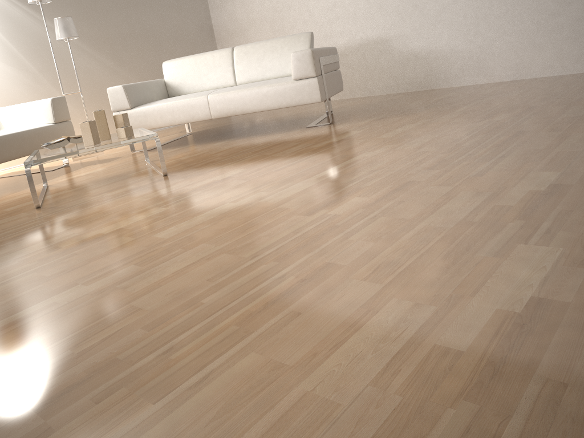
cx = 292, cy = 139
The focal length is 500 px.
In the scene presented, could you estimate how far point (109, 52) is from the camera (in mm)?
5658

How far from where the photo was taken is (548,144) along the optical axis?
1988 mm

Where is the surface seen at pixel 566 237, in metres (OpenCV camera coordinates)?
(0.63, 0.22, 1.14)

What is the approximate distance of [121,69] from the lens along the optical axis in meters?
5.76

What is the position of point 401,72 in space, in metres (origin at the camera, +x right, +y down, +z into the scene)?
(1.12, -0.68, 5.09)

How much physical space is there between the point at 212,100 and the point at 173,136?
1.34 meters

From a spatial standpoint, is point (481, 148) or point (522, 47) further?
point (522, 47)

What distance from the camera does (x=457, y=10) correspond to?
15.0ft

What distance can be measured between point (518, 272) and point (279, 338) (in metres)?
0.50

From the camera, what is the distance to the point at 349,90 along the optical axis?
219 inches

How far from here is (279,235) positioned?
1508 millimetres

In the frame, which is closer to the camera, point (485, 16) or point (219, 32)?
point (485, 16)

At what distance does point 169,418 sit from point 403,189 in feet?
3.83

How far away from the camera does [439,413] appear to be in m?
0.68

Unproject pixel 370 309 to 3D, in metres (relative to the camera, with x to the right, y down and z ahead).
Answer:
(0.16, 0.34, 0.98)

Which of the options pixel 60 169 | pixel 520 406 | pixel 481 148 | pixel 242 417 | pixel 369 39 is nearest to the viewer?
pixel 520 406

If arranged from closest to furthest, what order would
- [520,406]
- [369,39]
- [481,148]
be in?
[520,406], [481,148], [369,39]

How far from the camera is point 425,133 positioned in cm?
269

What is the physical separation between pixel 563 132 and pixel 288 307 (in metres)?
1.66

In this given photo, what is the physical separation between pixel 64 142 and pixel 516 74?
3659mm

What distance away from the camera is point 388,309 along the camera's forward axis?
38.2 inches

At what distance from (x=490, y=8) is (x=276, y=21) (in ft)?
8.38

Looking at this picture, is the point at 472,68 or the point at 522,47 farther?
the point at 472,68
